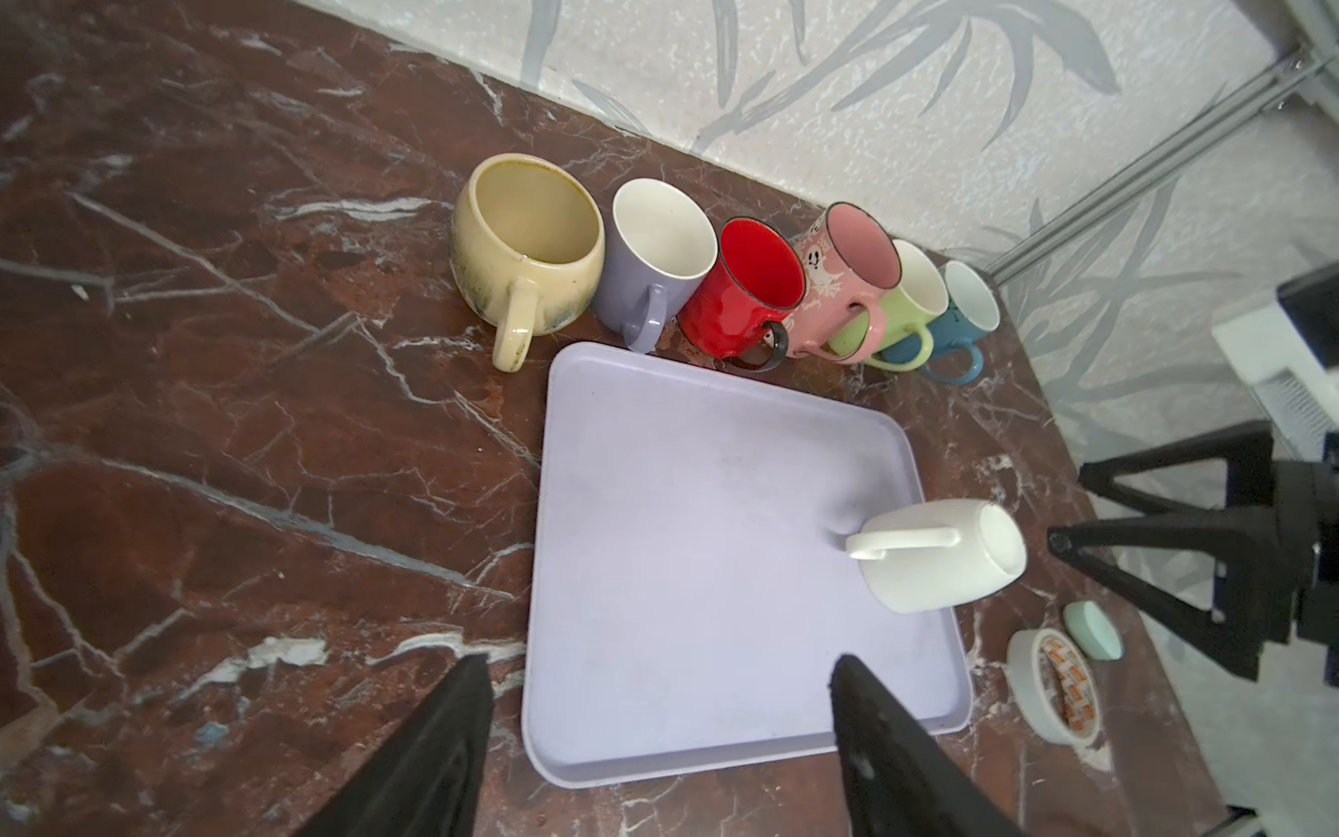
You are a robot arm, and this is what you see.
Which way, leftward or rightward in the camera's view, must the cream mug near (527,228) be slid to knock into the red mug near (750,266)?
rightward
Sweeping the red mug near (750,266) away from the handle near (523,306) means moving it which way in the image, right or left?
right
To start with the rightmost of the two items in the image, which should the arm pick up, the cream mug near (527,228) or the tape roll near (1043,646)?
the tape roll
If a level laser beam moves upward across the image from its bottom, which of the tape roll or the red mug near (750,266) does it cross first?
the tape roll
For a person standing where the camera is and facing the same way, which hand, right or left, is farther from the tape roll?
left
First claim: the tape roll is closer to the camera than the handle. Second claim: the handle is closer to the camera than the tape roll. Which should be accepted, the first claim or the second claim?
the second claim
